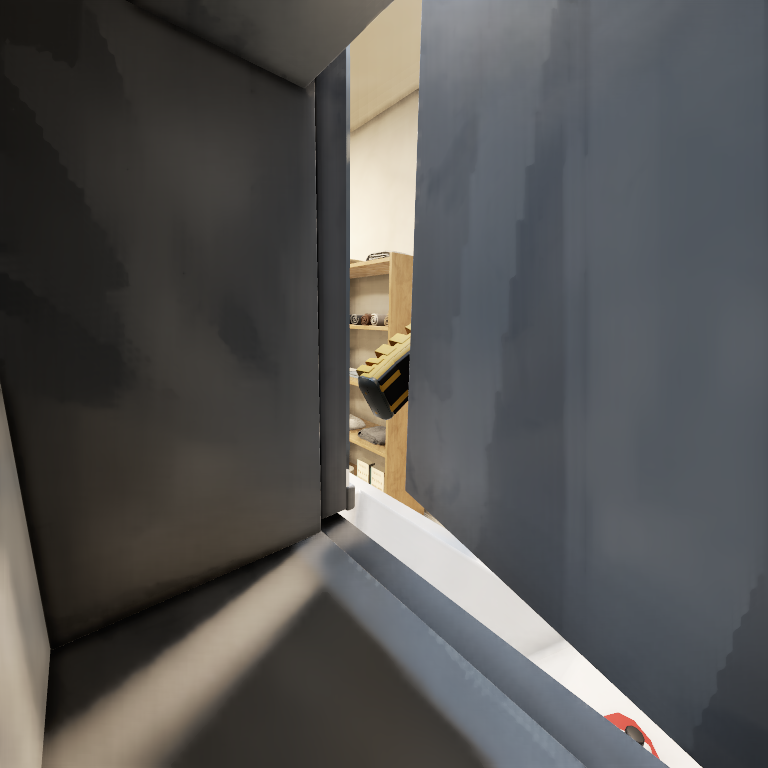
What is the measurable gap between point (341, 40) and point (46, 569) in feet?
0.566

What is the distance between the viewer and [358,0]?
3.47 inches

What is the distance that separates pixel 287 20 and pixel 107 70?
1.92 inches

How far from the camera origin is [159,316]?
105mm

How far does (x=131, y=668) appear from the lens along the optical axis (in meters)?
0.096

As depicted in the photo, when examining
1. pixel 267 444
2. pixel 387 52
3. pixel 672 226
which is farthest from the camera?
pixel 387 52

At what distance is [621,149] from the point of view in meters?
0.083

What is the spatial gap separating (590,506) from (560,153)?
0.324ft

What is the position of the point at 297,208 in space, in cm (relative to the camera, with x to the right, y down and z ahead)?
(-3.2, -6.5, 12.7)

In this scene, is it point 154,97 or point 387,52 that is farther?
point 387,52

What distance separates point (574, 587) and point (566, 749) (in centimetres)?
3.5

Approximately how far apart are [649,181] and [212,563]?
17.3cm

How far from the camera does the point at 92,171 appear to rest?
90 mm

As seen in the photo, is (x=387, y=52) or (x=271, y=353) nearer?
(x=271, y=353)

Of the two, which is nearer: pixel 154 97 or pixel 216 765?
pixel 216 765

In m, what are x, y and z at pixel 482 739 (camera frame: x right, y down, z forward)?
(0.023, 0.083, 0.081)

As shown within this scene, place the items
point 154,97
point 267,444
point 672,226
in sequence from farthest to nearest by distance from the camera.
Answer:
point 267,444
point 154,97
point 672,226

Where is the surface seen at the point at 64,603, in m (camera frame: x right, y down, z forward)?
(-0.092, 0.064, 0.100)

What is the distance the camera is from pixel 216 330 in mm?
116

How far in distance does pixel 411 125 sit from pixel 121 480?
2.287 metres

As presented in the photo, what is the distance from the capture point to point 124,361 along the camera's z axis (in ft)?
0.330

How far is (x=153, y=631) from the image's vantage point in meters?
0.107

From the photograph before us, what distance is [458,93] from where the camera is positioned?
13.4 cm
